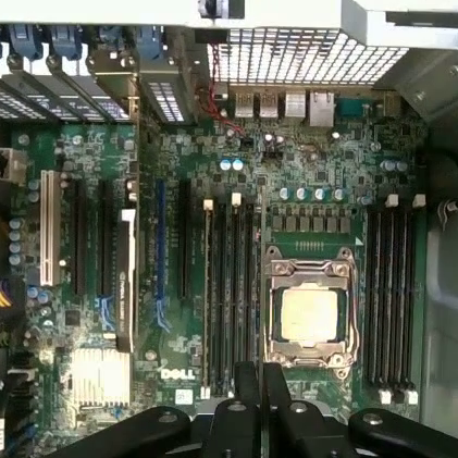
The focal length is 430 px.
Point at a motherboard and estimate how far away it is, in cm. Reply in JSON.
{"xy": [178, 252], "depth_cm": 32.6}
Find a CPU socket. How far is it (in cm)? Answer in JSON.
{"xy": [311, 325], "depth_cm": 32.6}
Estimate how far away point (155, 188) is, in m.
0.300
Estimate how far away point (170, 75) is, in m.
0.223
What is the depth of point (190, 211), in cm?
33.0
